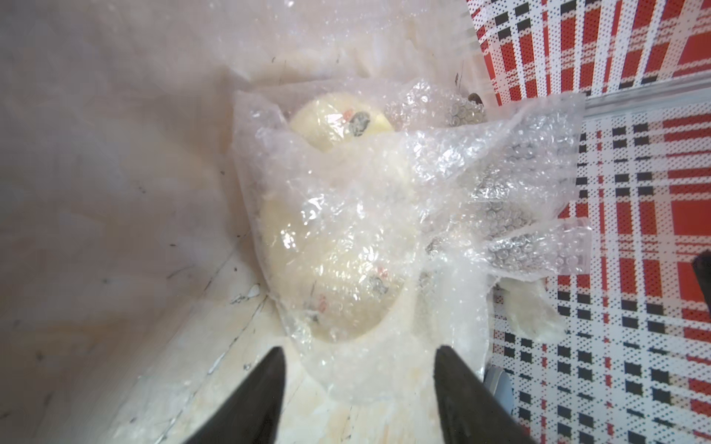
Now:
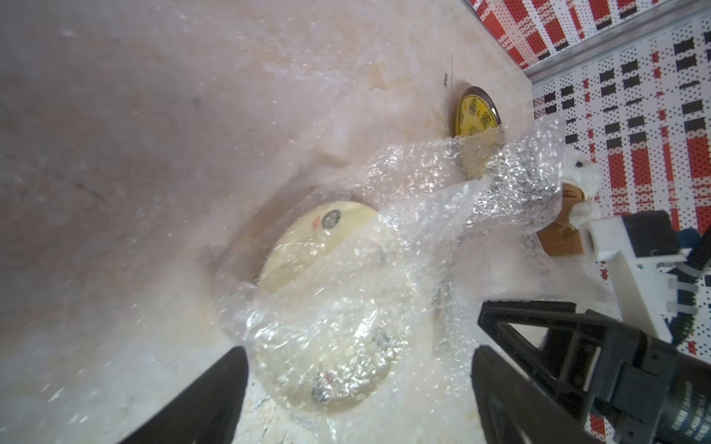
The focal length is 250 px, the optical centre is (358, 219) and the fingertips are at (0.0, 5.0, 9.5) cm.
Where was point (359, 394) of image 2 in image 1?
[345, 331]
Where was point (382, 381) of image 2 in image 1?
[367, 331]
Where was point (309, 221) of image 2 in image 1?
[340, 106]
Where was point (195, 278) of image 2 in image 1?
[202, 91]
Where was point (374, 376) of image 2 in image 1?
[362, 320]
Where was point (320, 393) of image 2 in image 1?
[313, 310]
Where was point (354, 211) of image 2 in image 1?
[381, 126]
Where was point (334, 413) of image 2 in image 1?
[321, 338]
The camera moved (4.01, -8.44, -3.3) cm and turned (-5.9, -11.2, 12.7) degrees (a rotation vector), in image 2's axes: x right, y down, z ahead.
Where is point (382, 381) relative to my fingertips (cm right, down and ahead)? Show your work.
Same point in image 1: (367, 331)
Lens distortion: small
Without the rotation = (367, 331) rotated by (5.9, 11.2, -12.7) degrees = (437, 295)
Shift in y = 295 - 381 = -86 px
Pixels from centre = 295 - 219 = 76 px
Depth = (focal length * move down - pixels from centre * move ahead) / shift = (250 * (-8.44) - 76 * (-3.3)) / (-86) = (-2110 - (-250.8)) / (-86) = -1859.2 / (-86) = 21.6 cm
Right of the camera: about 2.1 cm
Down from the camera: about 13.1 cm
Offset = (right, down, depth) - fingertips = (2.1, 13.1, 21.6) - (0.0, 5.0, 9.5) = (2.1, 8.1, 12.1) cm
Is that point where the fingertips would close? no
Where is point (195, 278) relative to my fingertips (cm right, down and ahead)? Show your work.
Same point in image 1: (202, 91)
Lens distortion: small
Without the rotation = (202, 91) rotated by (5.9, 11.2, -12.7) degrees = (233, 104)
Shift in y = 104 - 278 = -174 px
Pixels from centre = 104 - 219 = -115 px
Depth = (focal length * move down - pixels from centre * move ahead) / shift = (250 * (-8.44) - (-115) * (-3.3)) / (-174) = (-2110 - 379.5) / (-174) = -2489.5 / (-174) = 14.3 cm
Right of the camera: about -9.4 cm
Down from the camera: about 3.2 cm
Offset = (right, down, depth) - fingertips = (-9.4, 3.2, 14.3) - (0.0, 5.0, 9.5) = (-9.4, -1.8, 4.8) cm
Is that point where the fingertips would close? no
